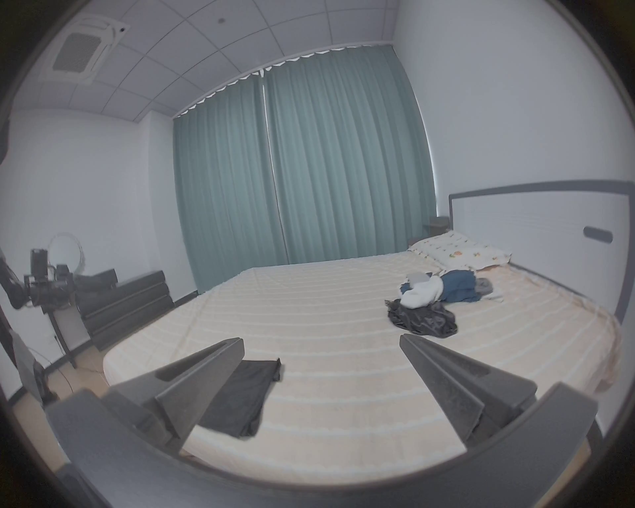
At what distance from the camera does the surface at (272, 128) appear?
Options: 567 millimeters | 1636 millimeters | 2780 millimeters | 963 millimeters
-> 1636 millimeters
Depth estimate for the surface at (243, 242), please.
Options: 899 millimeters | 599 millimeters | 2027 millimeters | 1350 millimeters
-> 2027 millimeters
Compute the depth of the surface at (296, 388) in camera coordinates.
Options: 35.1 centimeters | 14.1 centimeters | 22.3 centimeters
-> 35.1 centimeters
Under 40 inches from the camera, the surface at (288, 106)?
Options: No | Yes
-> No
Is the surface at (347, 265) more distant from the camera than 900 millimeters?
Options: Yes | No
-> Yes
